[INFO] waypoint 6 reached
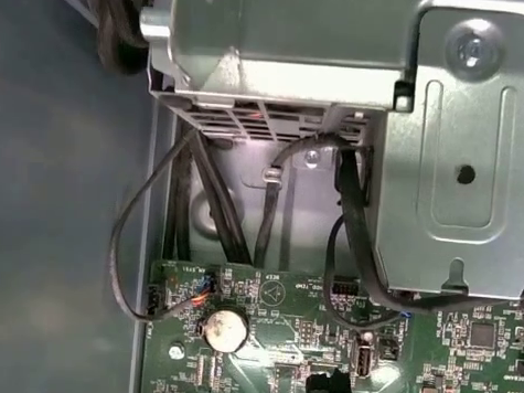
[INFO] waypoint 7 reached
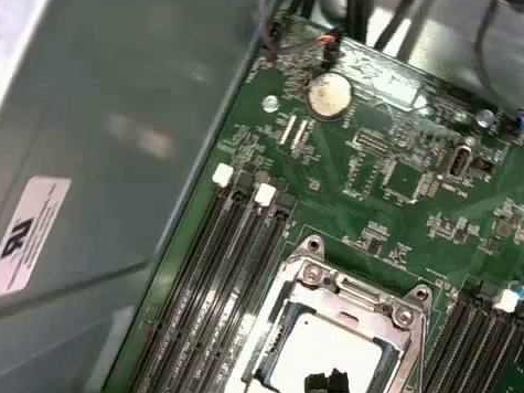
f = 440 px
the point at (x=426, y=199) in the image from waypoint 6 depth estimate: 4.9 in
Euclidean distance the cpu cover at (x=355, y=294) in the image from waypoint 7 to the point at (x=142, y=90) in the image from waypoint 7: 5.0 in
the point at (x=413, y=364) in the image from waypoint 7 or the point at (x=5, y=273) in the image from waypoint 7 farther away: The point at (x=413, y=364) in the image from waypoint 7
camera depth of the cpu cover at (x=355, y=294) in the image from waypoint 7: 7.7 in
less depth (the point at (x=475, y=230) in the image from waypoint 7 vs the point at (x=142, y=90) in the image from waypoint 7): The point at (x=142, y=90) in the image from waypoint 7
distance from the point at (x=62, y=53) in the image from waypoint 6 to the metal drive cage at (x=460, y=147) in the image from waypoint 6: 4.8 in
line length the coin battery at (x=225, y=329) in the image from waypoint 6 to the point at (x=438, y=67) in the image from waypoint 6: 5.7 in
